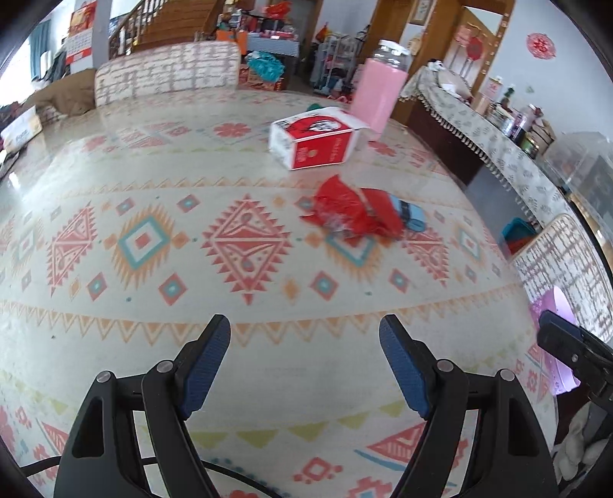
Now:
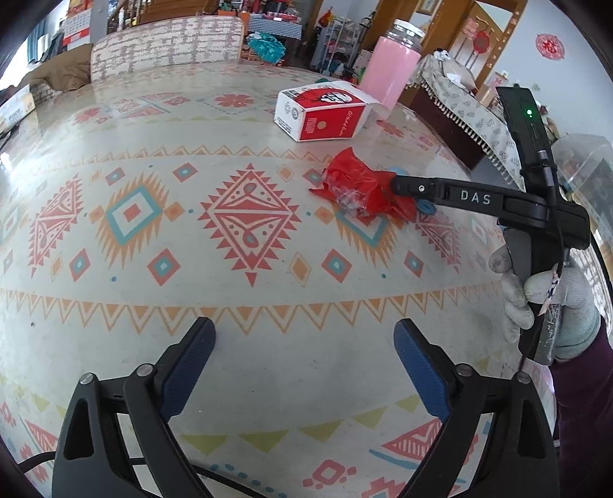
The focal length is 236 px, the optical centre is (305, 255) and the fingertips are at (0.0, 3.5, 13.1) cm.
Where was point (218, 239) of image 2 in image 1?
[219, 265]
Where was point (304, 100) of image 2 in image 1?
[294, 130]
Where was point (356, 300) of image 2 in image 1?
[342, 316]
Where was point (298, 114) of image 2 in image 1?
[290, 144]
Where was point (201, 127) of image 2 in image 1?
[201, 158]
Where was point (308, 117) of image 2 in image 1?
[299, 147]
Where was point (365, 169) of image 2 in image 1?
[352, 194]
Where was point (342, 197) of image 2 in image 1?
[331, 222]
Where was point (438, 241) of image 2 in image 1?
[425, 258]
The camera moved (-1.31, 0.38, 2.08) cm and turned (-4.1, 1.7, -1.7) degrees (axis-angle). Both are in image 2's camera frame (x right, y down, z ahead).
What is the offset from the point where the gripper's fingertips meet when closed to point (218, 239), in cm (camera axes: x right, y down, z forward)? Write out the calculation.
Match in image 1: (219, 265)
Lens distortion: small
Without the rotation = (219, 265) rotated by (4.1, -1.7, 1.7) degrees = (211, 245)
Disparity in x = 211 - 218 = -7 px, too small to triangulate
Estimated depth ≈ 14.8 cm
Right of the camera ≈ -5.7 cm
Down from the camera ≈ -1.0 cm
From the fingertips = (right, down, depth) - fingertips = (-5.7, -1.0, 14.8) - (0.0, 3.5, 13.1) = (-5.7, -4.5, 1.7) cm
Between the fingers? no
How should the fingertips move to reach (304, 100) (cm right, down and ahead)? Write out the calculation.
Match in image 1: (294, 130)
Lens distortion: large, but it has little effect on this depth
Without the rotation = (294, 130) rotated by (4.1, -1.7, 1.7) degrees = (290, 107)
Disparity in x = 290 - 304 = -14 px
Pixels from centre = 290 - 305 = -15 px
Depth = (focal length · move right - pixels from centre · move ahead) / disparity = (236 · (-1.31) - (-15) · 2.08) / (-14) = (-309.16 - (-31.2)) / (-14) = -277.96 / (-14) = 19.9 cm
Right of the camera ≈ -0.2 cm
Down from the camera ≈ -15.4 cm
From the fingertips = (right, down, depth) - fingertips = (-0.2, -15.4, 19.9) - (0.0, 3.5, 13.1) = (-0.2, -18.9, 6.8) cm
Between the fingers? no
